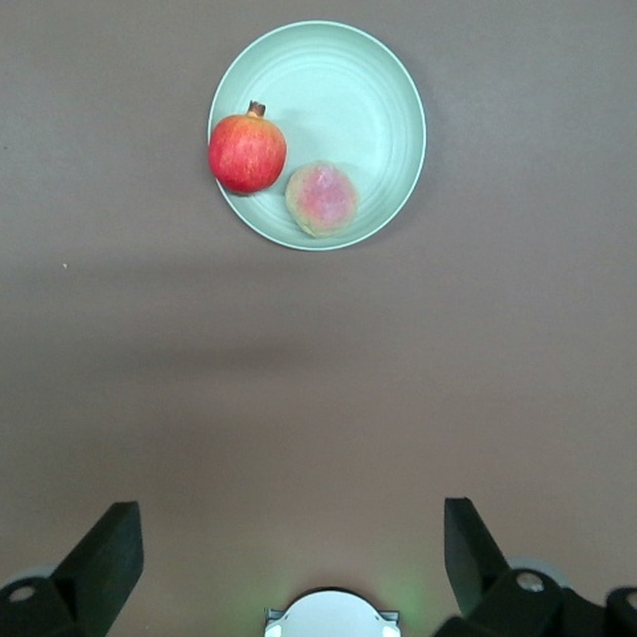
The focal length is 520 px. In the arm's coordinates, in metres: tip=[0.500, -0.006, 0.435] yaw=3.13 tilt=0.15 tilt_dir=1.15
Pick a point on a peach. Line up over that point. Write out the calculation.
Peach: at (321, 199)
Spot straight below the gripper: (336, 277)
Error right in the picture ≈ -0.012 m
Error up in the picture ≈ 0.088 m
Picture right, in the arm's axes = (cos(yaw), sin(yaw)) = (cos(3.13), sin(3.13)) = (-1.000, 0.012)
Picture up, in the arm's axes = (-sin(yaw), cos(yaw)) = (-0.012, -1.000)
Move = error right × picture right + error up × picture up = -0.012 × (-1.000, 0.012) + 0.088 × (-0.012, -1.000) = (0.011, -0.088) m
Goal = tip + move = (0.500, -0.006) + (0.011, -0.088) = (0.511, -0.094) m
Distance to move = √(0.011² + (-0.088)²) = 0.089 m
Lined up already (within 0.02 m)? 0.089 ≥ 0.02, so no
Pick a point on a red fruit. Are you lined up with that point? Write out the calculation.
Red fruit: at (246, 145)
Spot straight below the gripper: (336, 277)
Error right in the picture ≈ -0.085 m
Error up in the picture ≈ 0.141 m
Picture right, in the arm's axes = (cos(yaw), sin(yaw)) = (cos(3.13), sin(3.13)) = (-1.000, 0.012)
Picture up, in the arm's axes = (-sin(yaw), cos(yaw)) = (-0.012, -1.000)
Move = error right × picture right + error up × picture up = -0.085 × (-1.000, 0.012) + 0.141 × (-0.012, -1.000) = (0.083, -0.142) m
Goal = tip + move = (0.500, -0.006) + (0.083, -0.142) = (0.583, -0.148) m
Distance to move = √(0.083² + (-0.142)²) = 0.164 m
Lined up (within 0.02 m)? 0.164 ≥ 0.02, so no
